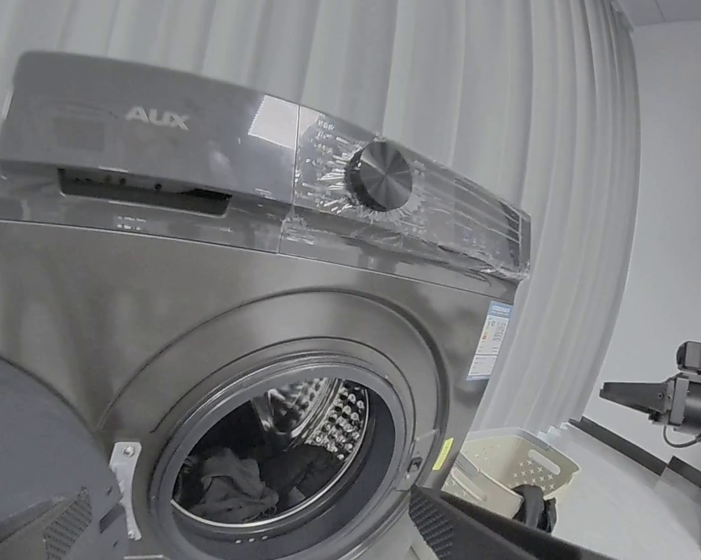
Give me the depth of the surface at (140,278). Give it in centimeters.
Looks like 21 cm.
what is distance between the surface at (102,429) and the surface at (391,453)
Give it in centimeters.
That's roughly 36 cm.
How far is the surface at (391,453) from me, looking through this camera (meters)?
Approximately 0.43 m.
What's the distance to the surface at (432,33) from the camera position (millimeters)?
895 mm.
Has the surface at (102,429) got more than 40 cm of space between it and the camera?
No
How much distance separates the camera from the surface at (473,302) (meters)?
Approximately 0.44 m.
